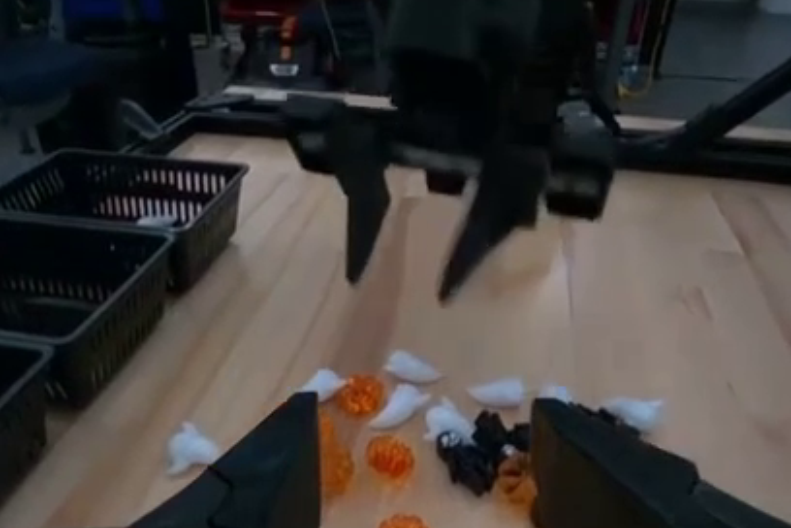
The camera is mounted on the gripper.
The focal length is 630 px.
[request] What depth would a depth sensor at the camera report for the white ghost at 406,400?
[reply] It's roughly 32.0cm from the lens.
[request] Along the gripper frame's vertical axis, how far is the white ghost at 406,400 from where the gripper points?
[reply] You'd move 9.2cm down.
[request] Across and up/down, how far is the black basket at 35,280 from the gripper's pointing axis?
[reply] Go 24.6cm to the left and 5.7cm down.
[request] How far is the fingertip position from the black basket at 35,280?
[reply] The gap is 38.4cm.
